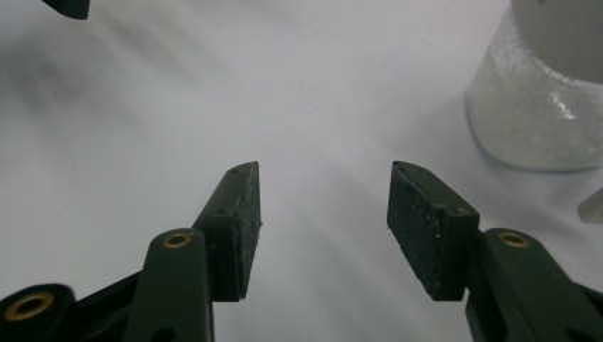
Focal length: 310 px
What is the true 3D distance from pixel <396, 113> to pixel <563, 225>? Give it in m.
0.106 m.

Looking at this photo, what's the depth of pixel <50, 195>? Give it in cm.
20.8 cm.

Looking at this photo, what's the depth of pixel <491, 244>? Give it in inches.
2.6 in.

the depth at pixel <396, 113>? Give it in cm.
20.0 cm.

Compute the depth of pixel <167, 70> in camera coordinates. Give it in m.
0.252 m.

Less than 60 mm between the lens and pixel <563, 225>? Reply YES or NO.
NO.

